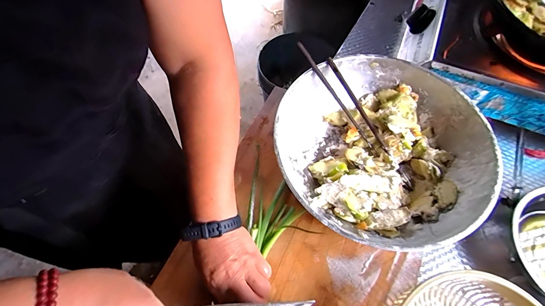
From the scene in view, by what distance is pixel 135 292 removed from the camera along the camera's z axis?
0.881 feet

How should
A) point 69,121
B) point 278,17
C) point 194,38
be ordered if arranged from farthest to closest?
point 278,17
point 194,38
point 69,121

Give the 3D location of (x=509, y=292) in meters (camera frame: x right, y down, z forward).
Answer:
(0.280, 0.166, 0.345)

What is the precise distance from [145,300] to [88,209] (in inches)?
11.17

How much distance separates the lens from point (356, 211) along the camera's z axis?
0.41 metres

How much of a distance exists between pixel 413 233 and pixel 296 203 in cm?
16.6

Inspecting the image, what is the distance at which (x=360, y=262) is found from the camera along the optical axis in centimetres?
41.7

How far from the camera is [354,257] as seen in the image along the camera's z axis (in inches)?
16.54

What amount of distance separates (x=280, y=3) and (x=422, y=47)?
4.906 feet

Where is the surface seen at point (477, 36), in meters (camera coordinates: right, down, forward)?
(0.361, -0.205, 0.514)

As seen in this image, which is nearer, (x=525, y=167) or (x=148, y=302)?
(x=148, y=302)

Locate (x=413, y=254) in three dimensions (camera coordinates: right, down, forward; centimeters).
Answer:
(20.4, 14.8, 42.2)

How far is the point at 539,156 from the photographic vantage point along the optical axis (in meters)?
0.51

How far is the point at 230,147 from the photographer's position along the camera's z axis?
0.36m

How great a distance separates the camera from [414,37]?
1.871 feet

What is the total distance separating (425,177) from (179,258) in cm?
39.1

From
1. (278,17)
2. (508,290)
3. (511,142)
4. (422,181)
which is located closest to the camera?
(508,290)

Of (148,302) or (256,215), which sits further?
(256,215)

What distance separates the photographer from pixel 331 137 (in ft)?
1.67

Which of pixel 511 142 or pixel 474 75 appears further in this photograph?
pixel 511 142

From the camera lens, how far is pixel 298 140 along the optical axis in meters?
0.47

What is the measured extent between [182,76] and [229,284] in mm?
248

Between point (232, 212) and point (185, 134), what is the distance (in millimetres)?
123
